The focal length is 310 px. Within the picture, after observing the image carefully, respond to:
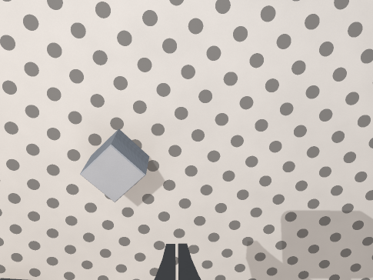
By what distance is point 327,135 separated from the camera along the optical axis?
25.7 cm

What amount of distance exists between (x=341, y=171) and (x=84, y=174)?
21.2 centimetres

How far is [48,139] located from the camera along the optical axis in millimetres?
251

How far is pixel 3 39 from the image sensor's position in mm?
222

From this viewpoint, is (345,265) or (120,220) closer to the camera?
(120,220)

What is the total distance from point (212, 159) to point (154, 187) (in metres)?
0.056

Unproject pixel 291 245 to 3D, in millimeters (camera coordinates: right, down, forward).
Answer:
(100, 101, 298)

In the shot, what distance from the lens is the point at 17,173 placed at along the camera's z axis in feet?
0.858

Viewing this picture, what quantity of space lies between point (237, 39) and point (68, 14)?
0.120 metres

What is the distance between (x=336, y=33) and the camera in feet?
0.747

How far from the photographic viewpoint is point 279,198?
0.914ft

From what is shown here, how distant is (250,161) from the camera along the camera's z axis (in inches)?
10.39

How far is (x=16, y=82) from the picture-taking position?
9.21 inches

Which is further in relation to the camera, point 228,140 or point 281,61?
point 228,140

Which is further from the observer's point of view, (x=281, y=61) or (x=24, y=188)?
(x=24, y=188)

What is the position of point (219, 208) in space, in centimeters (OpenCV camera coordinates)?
(3.0, 6.1, 28.0)

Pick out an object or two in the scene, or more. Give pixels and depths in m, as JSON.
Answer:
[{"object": "block", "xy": [116, 166], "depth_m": 0.225}]

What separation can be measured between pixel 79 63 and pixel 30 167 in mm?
99
